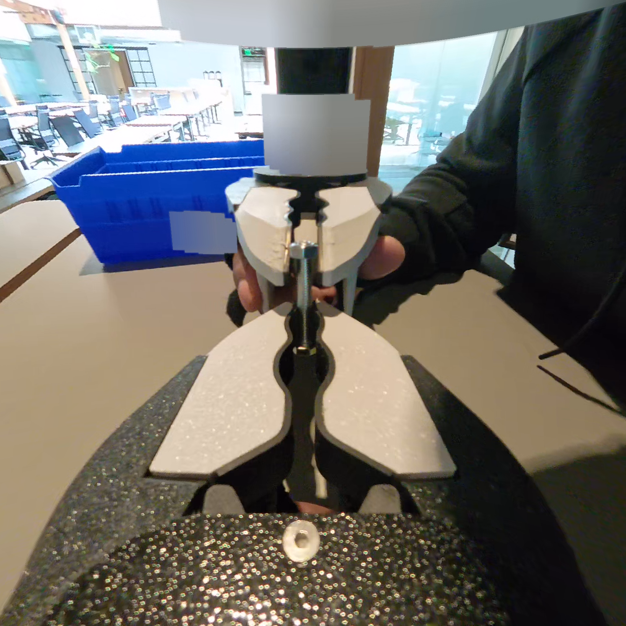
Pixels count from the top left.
Can you tell if pixel [362, 316] is closer to the camera than pixel [317, 250]? Answer in JSON.
=> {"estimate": false}
how far pixel [362, 316] from pixel [137, 23]
Report lengths in m. Answer in JSON.
=> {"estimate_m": 7.157}
What depth does the camera see pixel [413, 297] at? Report lengths in m. Answer in JSON.
=> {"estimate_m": 0.335}
Estimate how far from the lens pixel [576, 552] is. Report lengths in m. Answer in JSON.
=> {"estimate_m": 0.148}
